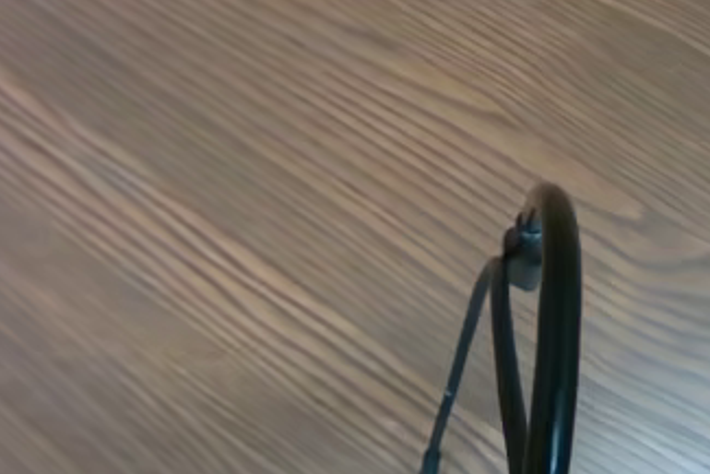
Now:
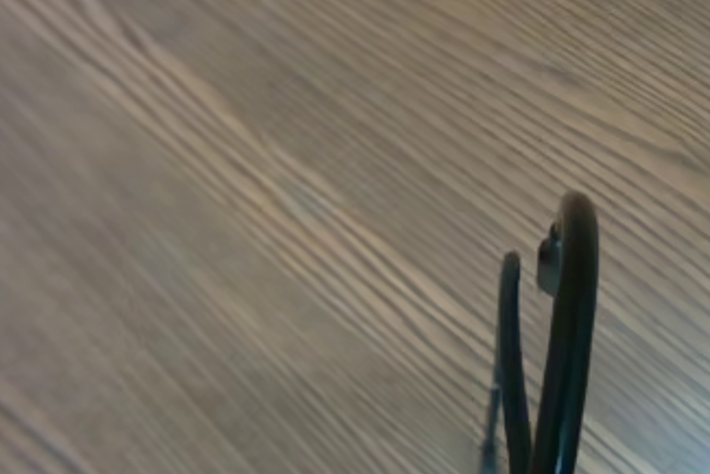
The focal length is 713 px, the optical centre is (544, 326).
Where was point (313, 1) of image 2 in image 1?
out of view
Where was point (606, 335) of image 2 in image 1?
[428, 293]
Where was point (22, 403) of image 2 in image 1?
out of view
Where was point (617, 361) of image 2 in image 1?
[440, 318]
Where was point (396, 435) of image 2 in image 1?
[218, 410]
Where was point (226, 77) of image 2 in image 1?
[11, 49]
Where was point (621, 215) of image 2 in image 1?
[442, 176]
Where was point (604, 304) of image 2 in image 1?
[425, 263]
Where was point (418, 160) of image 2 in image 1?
[228, 129]
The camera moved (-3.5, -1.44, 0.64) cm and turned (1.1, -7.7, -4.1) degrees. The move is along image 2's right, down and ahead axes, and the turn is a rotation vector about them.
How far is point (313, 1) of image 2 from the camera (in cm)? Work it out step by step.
Same point in image 1: out of view, so can't triangulate
Depth ≈ 38.3 cm
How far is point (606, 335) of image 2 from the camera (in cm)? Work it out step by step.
Same point in image 1: (428, 293)
Lens distortion: small
Corrected for the turn = (428, 293) rotated by (-1.1, 7.7, 4.1) degrees = (527, 302)
Parallax in x = 527 - 606 = -79 px
Pixels from centre = 527 - 544 = -17 px
Depth = (focal length × move right - pixels from centre × move ahead) / parallax = (713 × (-3.5) - (-17) × 0.64) / (-79) = (-2495.5 - (-10.88)) / (-79) = -2484.62 / (-79) = 31.5 cm
